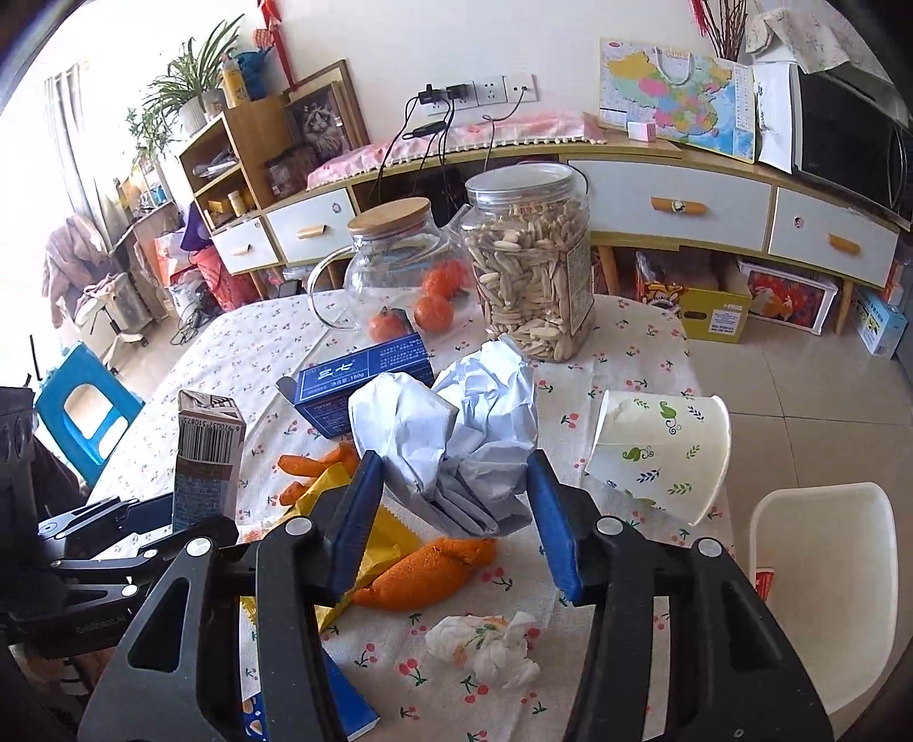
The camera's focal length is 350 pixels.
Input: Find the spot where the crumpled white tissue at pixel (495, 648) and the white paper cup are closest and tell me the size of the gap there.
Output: 8.6 cm
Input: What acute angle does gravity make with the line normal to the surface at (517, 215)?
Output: 89 degrees
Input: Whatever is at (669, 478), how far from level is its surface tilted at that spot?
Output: 46 degrees
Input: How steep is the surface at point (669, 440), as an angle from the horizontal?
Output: 22 degrees
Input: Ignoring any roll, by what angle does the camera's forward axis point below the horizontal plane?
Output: 42 degrees
